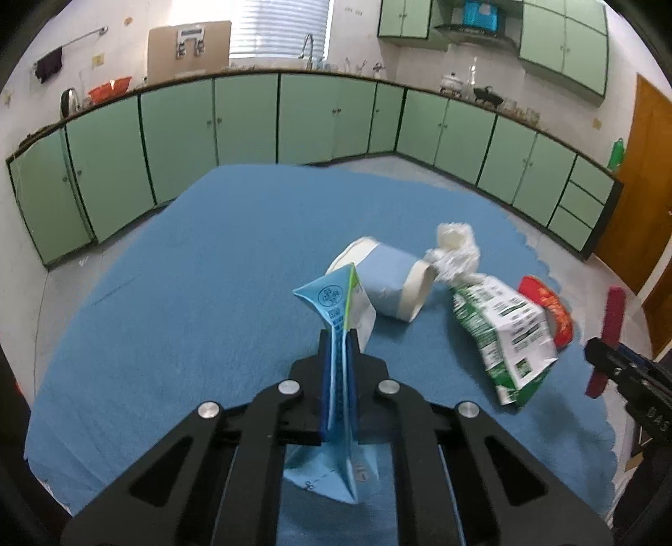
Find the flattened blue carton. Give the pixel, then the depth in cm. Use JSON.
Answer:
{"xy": [336, 336], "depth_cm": 10.9}

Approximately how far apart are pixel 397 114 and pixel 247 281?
2.60 meters

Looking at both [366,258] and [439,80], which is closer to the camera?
[366,258]

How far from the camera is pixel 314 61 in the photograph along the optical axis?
1739 mm

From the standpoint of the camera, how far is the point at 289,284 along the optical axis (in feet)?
0.77

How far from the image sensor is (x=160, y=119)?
94.6cm

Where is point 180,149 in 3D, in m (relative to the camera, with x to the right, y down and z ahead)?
(-0.912, -0.722, 1.149)

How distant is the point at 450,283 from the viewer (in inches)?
8.90

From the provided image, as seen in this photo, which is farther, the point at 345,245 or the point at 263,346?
the point at 345,245

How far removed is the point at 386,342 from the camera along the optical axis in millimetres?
199

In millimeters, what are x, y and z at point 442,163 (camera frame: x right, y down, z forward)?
(972, -1055, 2129)

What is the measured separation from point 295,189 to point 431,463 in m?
0.40

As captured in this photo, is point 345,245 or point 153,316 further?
point 345,245

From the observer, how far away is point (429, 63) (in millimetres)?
2062

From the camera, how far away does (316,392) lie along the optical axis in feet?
0.25

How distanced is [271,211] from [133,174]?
1323 mm

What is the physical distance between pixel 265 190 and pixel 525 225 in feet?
6.88

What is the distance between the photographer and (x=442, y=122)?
1913 mm
